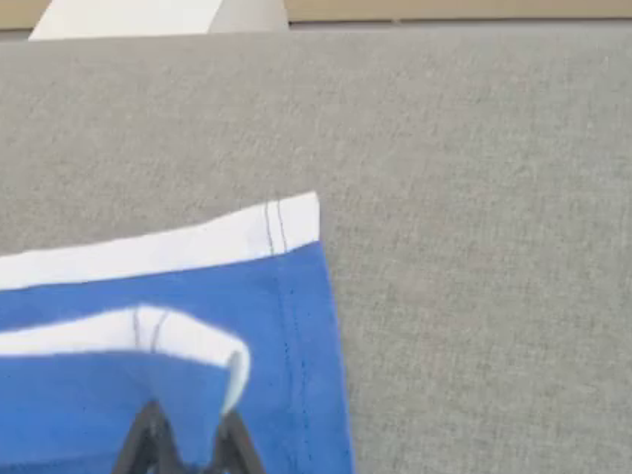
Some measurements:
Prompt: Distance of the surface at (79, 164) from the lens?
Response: 0.330 metres.

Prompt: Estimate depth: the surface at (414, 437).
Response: 0.225 metres.

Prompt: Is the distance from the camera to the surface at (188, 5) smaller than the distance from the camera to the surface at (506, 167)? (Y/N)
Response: N.

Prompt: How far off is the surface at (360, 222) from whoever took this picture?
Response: 0.282 metres.

